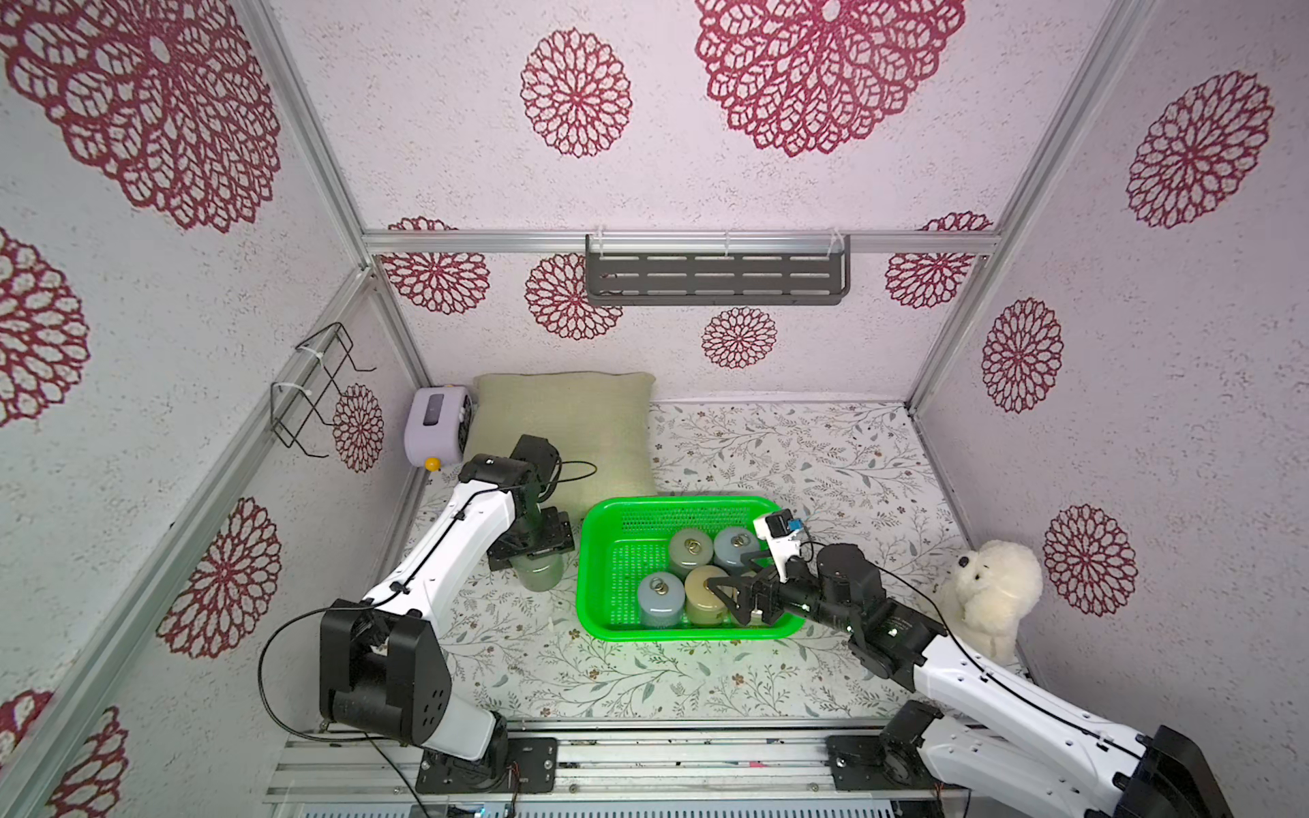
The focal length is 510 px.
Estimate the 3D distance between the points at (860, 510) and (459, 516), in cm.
82.2
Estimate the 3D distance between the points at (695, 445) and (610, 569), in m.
0.358
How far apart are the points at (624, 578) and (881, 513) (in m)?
0.545
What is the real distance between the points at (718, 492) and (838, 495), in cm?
25.5
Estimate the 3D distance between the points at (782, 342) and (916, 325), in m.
0.295
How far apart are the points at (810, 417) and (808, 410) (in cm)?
2.5
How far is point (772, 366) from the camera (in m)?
1.216
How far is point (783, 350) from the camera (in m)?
1.179
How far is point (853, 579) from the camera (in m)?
0.584
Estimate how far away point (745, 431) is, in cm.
119.4
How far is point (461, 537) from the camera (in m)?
0.516
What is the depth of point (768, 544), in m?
0.690
